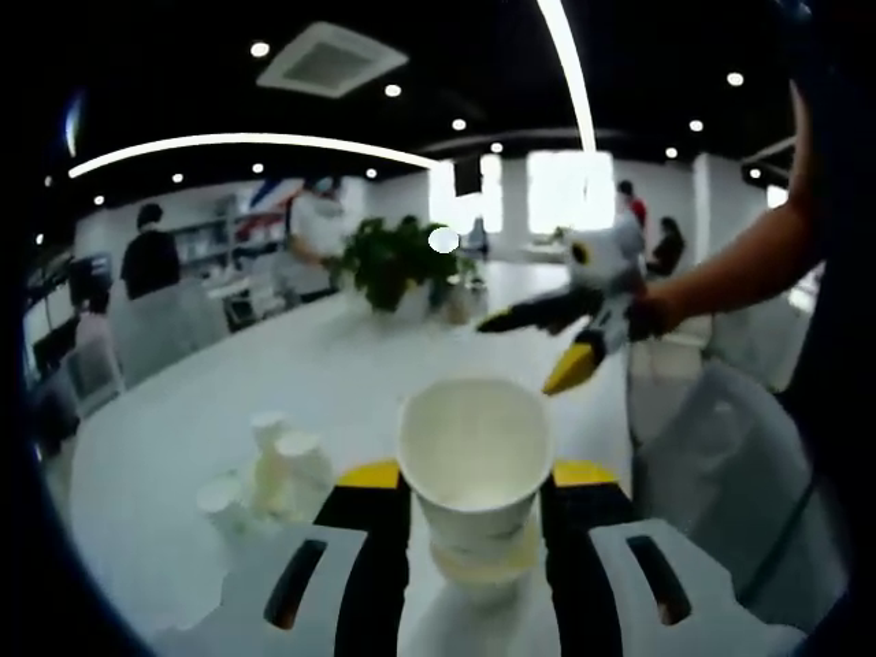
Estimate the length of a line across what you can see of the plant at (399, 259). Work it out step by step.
True size ≈ 26.1 cm
Opposite edges: (368, 298), (429, 224)
Size in pixels = √((429 − 368)² + (298 − 224)²) = 96 px
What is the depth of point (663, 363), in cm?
108.5
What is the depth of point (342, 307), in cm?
105.7
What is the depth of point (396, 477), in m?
0.090
